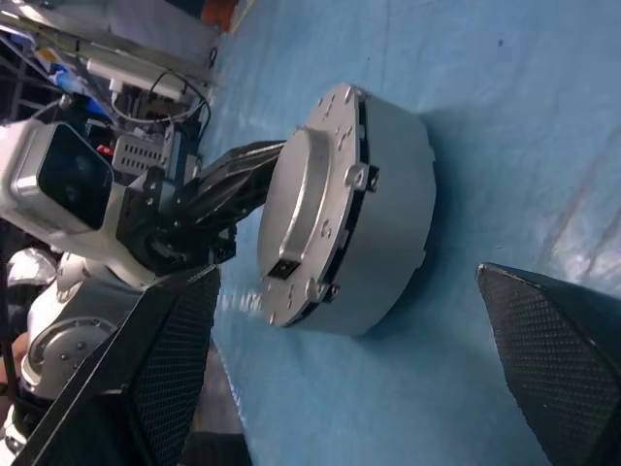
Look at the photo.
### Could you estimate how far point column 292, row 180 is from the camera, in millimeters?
139 millimeters

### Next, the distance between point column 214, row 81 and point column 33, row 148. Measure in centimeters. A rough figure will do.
67 centimeters

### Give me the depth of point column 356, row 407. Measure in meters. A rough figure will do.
0.16 meters

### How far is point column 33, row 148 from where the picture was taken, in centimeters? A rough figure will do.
16 centimeters

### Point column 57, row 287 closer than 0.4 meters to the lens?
yep

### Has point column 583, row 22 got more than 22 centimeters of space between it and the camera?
nope

